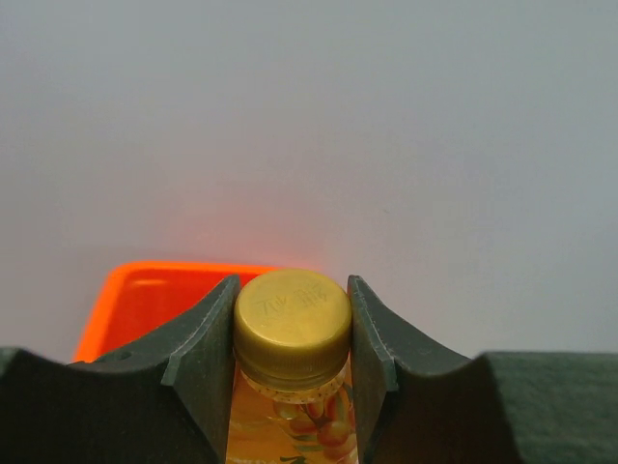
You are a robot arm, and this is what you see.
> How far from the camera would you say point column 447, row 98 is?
~19.6 inches.
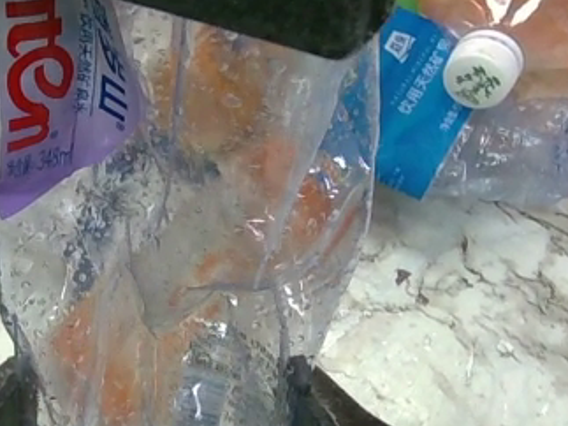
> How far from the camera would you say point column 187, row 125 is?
~4.7 inches.
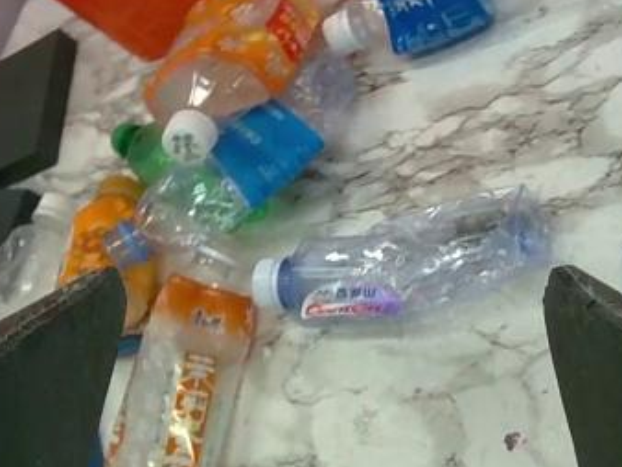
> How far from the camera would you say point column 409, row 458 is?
~15.6 inches.
